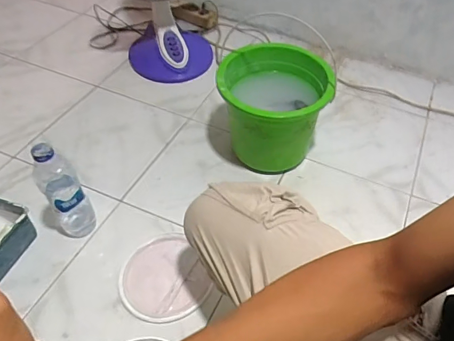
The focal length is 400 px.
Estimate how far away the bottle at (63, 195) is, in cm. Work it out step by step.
Edges: (38, 143), (86, 236)
Actual size ≈ 19.2 cm
Size in the image = √((86 − 38)² + (236 − 143)²) = 105 px
Depth = focal length × actual size / size in the image = 400 × 19.2 / 105 = 73.1 cm
